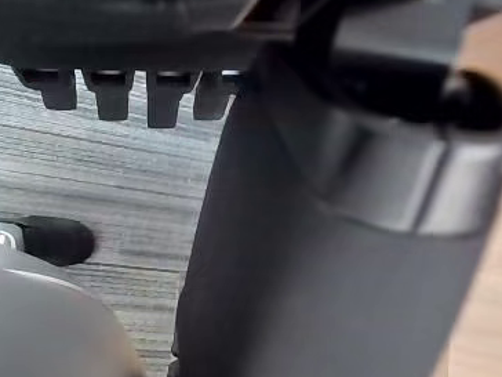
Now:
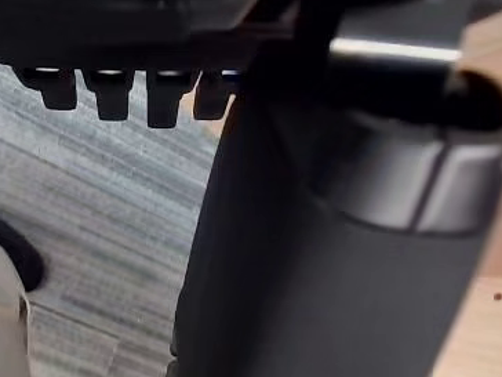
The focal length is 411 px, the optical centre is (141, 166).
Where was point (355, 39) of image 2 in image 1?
moved
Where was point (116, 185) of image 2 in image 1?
[139, 139]
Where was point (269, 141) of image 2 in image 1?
on the gripper
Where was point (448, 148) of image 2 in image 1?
on the gripper
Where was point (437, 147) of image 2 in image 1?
on the gripper
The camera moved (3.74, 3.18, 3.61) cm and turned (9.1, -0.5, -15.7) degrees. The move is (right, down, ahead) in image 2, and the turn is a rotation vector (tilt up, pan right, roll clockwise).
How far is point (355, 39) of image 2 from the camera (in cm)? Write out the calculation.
Match in image 1: it moved, so can't triangulate
Estimated depth ~ 4.8 cm
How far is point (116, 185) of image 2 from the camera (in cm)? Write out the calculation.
Match in image 1: (139, 139)
Lens distortion: small
With the camera's turn undone = (139, 139) rotated by (-9.1, 0.5, 15.7) degrees = (141, 205)
Parallax in x = 141 - 116 = 25 px
Pixels from centre = 141 - 141 = 0 px
Depth = (focal length * move right - pixels from centre * move ahead) / parallax = (411 * 3.74 - 0 * 3.61) / 25 = (1537.14 - 0) / 25 = 1537.14 / 25 = 61.5 cm
